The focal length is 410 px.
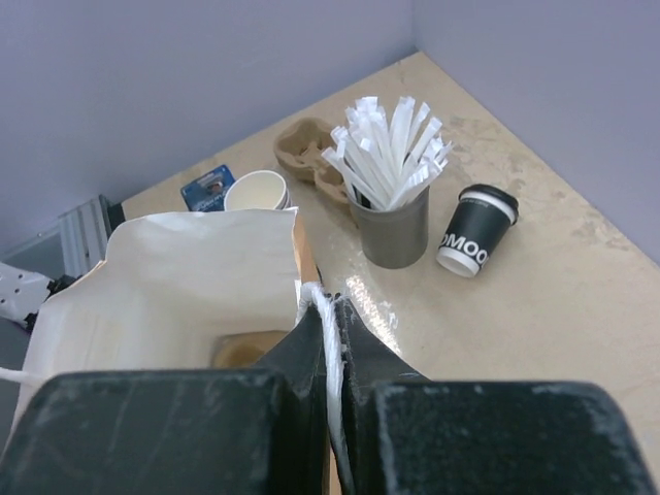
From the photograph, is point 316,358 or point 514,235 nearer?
point 316,358

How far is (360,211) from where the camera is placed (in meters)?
0.518

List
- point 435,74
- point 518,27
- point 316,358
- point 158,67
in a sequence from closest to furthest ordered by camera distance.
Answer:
1. point 316,358
2. point 518,27
3. point 158,67
4. point 435,74

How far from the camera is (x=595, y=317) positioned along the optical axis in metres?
0.541

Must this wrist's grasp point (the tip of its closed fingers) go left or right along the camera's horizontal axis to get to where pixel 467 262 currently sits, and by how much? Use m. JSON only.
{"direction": "right", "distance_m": 0.178}

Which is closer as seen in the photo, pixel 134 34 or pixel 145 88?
pixel 134 34

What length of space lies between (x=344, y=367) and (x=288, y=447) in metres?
0.036

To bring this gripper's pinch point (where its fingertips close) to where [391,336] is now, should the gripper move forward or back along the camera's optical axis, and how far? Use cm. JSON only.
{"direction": "forward", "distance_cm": 43.2}

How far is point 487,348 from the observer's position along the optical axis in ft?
1.800

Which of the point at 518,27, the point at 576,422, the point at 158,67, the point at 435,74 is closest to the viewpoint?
the point at 576,422

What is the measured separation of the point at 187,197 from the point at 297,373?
76.8 centimetres

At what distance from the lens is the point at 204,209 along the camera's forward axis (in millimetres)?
731

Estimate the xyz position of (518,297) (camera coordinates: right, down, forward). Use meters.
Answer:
(0.256, 0.062, 0.574)

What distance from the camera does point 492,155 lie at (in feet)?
2.292

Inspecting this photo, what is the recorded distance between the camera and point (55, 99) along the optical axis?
65.1cm

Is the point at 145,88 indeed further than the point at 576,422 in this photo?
Yes

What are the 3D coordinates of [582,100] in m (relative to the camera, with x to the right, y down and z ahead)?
(0.331, -0.208, 0.545)

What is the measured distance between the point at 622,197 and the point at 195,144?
0.750 metres

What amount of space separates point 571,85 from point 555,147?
11.1 centimetres

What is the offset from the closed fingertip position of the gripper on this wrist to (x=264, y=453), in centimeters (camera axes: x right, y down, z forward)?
(-0.5, -0.1, -11.6)

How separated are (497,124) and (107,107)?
0.688 metres

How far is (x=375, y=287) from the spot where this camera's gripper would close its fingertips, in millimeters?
477

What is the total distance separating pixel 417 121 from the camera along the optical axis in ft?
1.600

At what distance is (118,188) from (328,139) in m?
0.453

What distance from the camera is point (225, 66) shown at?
73.1 cm

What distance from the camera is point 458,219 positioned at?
1.887 ft

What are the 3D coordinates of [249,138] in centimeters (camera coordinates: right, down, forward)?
(-18.4, -23.8, 83.8)
